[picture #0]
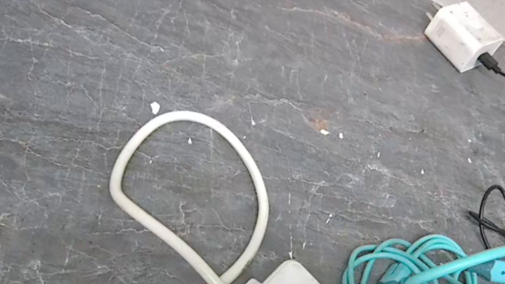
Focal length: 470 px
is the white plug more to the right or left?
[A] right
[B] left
[A]
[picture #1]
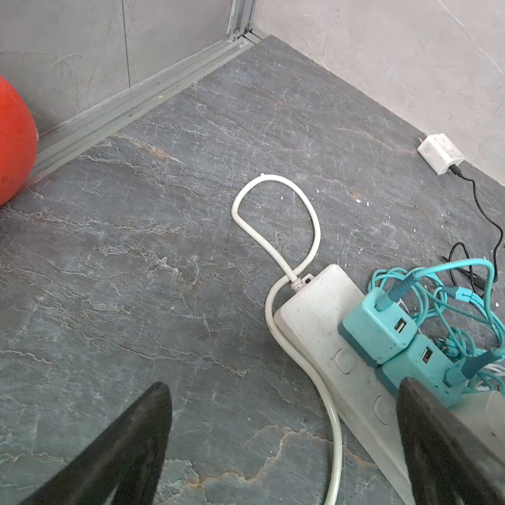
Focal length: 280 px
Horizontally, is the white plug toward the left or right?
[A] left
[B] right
[B]
